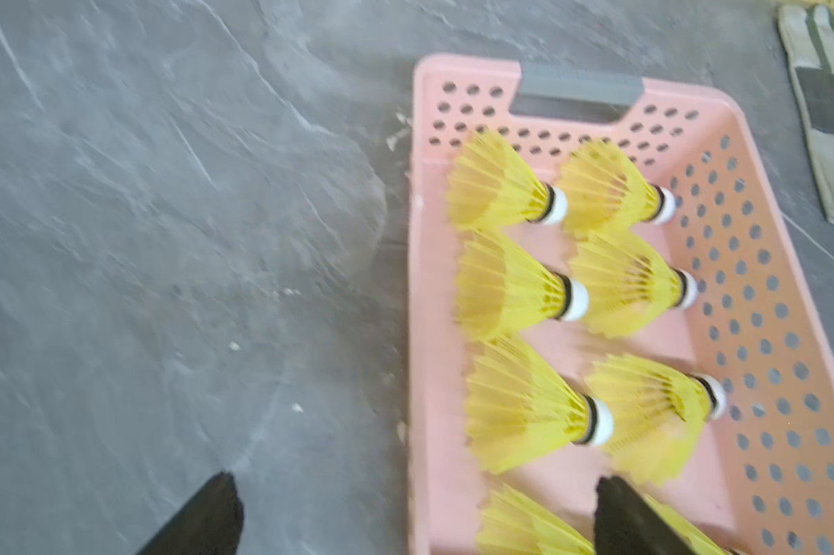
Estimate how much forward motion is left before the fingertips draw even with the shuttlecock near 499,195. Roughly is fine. Something like 0.20 meters.
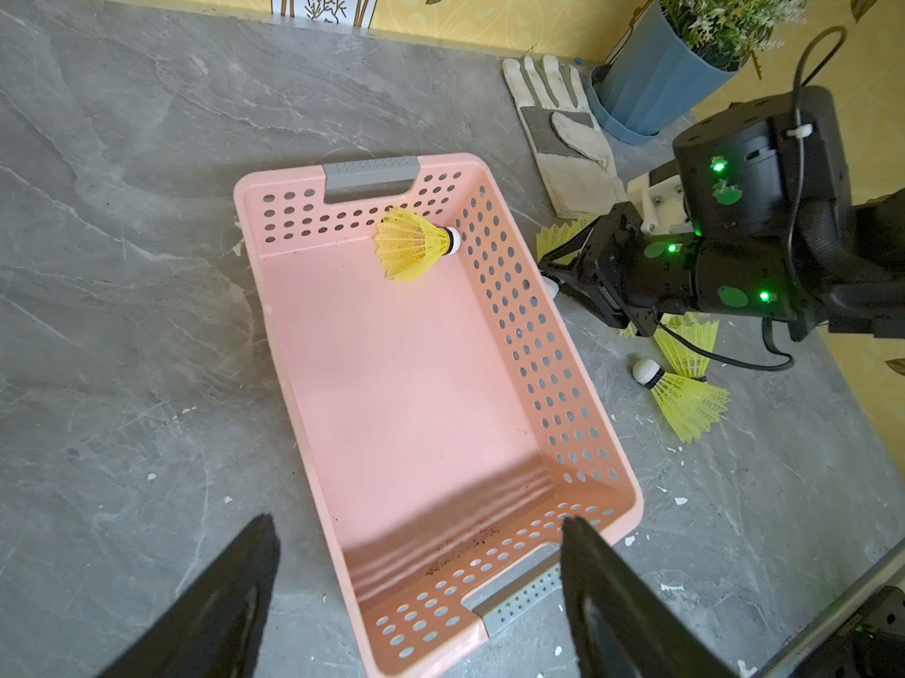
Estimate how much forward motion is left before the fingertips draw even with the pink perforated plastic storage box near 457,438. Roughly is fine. Something like 0.19 meters.
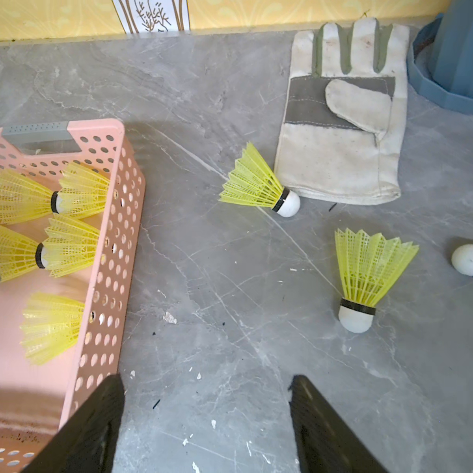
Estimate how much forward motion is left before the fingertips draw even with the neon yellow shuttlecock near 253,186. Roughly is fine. Something like 0.20 meters.
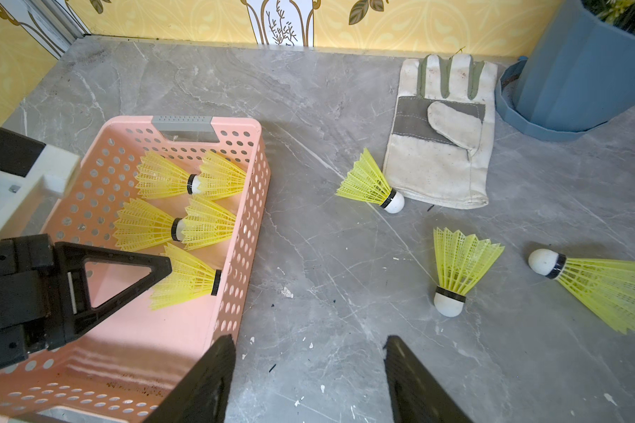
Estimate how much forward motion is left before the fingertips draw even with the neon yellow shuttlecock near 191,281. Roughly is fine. Something like 0.14 meters.
